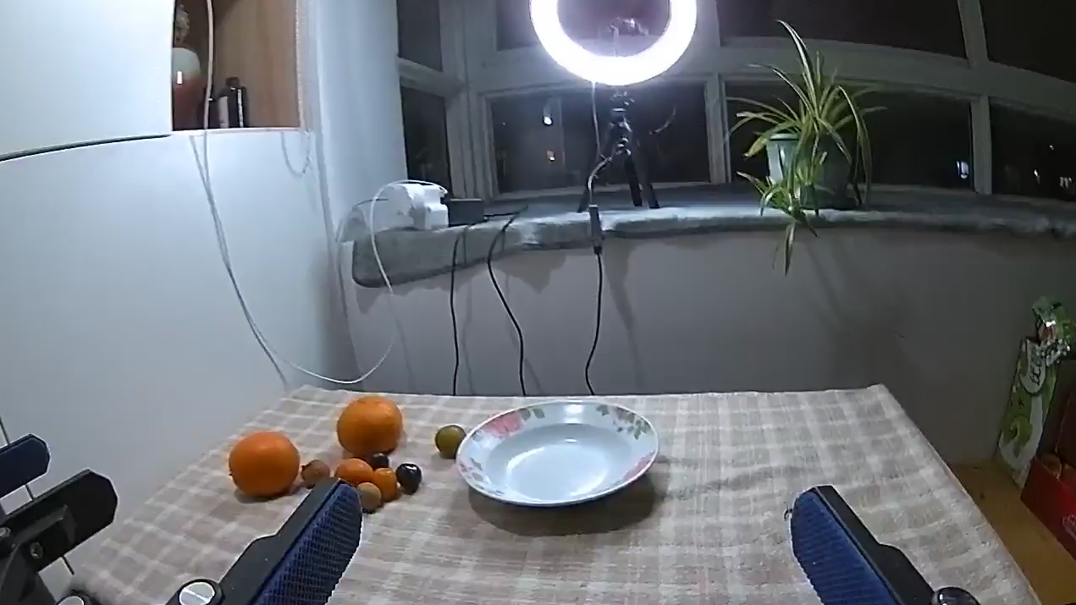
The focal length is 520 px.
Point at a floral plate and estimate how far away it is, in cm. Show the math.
Location: (557, 451)
Opposite edges: (457, 453), (657, 453)
Apparent span = 657 − 457 = 200 px
Actual span ≈ 17.6 cm
Depth = focal length × actual span ÷ apparent span = 520 × 17.6 ÷ 200 = 45.8 cm
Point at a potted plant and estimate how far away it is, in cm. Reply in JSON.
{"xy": [815, 141], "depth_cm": 61.6}
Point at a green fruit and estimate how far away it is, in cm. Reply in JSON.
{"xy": [444, 439], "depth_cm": 50.6}
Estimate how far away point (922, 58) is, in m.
1.136
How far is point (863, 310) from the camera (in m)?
0.700
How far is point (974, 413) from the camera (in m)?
0.709
